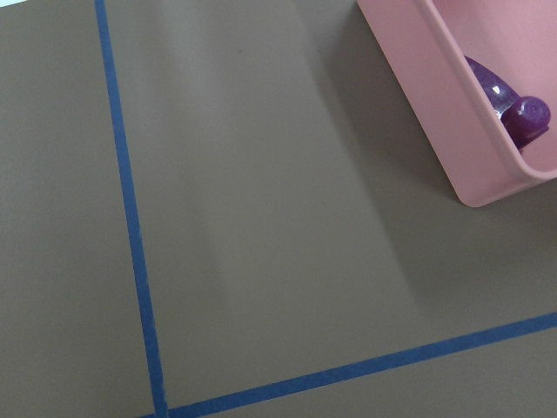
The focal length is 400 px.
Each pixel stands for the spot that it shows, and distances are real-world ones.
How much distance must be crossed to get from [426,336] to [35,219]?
32.7 centimetres

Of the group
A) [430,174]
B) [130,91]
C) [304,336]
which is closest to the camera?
[304,336]

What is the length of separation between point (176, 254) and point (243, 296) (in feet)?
0.209

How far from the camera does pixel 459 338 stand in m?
0.296

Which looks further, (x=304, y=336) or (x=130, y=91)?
(x=130, y=91)

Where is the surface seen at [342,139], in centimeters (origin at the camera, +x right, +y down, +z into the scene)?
(5.3, -6.0, 34.0)

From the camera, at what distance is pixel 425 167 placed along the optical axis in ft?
1.083

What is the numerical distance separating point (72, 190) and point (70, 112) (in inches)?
2.89

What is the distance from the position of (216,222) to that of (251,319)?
8.1cm

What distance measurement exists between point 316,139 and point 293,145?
0.020m

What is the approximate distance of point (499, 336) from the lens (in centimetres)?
29.5

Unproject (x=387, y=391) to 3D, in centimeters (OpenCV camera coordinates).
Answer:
(7.8, 12.9, 29.0)

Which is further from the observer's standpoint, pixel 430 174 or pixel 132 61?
pixel 132 61

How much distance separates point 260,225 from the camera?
0.326 metres

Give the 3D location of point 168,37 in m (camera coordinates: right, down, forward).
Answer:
(-0.103, -0.161, 0.375)

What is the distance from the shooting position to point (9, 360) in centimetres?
31.1

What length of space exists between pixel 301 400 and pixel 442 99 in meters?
0.236

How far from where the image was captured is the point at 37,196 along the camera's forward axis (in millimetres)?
344

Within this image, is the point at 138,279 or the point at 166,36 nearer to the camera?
the point at 138,279

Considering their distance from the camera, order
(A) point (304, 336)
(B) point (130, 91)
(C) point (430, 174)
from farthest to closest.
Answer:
(B) point (130, 91) > (C) point (430, 174) > (A) point (304, 336)

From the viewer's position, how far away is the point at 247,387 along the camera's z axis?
29.6 centimetres

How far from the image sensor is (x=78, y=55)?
0.376m

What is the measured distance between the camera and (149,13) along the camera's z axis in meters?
0.384
